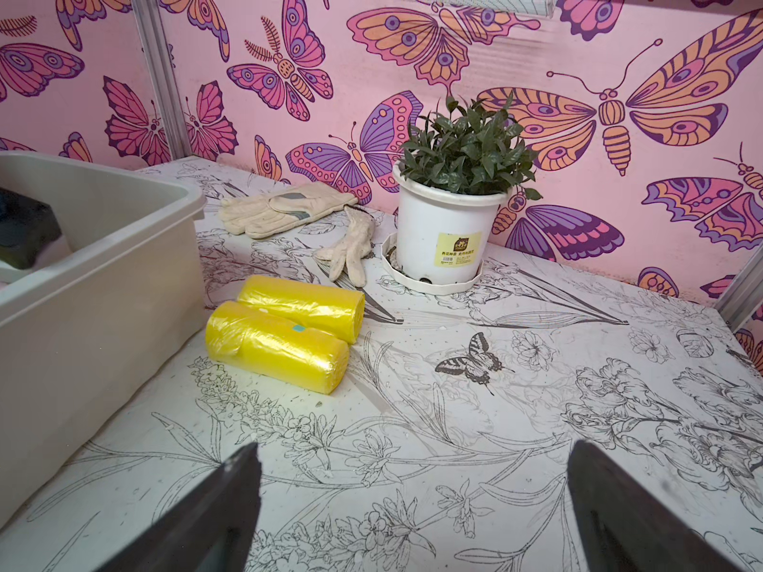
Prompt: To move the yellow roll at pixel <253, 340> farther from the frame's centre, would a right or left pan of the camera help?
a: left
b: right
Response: b

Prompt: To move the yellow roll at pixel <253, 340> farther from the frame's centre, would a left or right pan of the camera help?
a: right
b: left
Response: a

